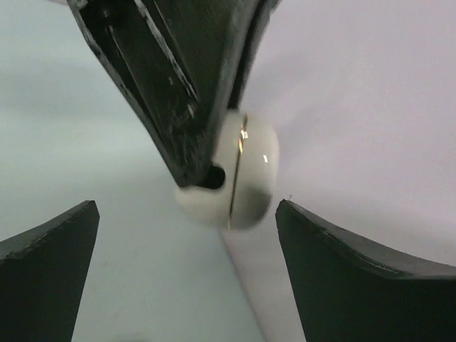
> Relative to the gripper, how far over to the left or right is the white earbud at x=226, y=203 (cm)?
right by 1.7
